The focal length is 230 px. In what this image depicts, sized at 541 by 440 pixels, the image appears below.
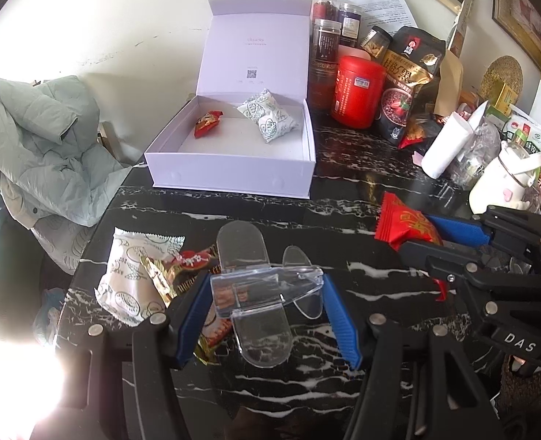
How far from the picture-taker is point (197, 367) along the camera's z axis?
161 mm

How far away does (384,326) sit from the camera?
0.07 m

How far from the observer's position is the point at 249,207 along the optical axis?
283 mm

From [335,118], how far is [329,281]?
1.463 feet

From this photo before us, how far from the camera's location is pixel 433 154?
0.34 m

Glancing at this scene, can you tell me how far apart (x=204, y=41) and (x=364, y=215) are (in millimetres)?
627

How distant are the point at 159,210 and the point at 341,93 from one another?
408mm

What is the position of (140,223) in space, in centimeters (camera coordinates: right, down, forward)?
(-16.8, 0.5, 25.6)

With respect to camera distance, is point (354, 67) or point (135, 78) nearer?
point (354, 67)

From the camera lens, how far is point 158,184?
29.5 cm

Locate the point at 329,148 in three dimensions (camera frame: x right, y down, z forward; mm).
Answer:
(107, -130, 384)

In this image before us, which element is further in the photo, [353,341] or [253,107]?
[253,107]

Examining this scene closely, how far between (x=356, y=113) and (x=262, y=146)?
22.6 centimetres

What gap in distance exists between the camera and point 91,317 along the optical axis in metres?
0.17

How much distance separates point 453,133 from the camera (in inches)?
10.97

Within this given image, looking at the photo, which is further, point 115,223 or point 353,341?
point 115,223

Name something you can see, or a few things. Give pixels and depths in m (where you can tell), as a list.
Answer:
- open white box [231,166]: 0.265 m
- clear plastic clip [264,291]
- dark marble desk [348,207]: 0.292 m
- white snack packet [132,276]: 0.166 m

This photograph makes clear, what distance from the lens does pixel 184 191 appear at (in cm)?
29.4
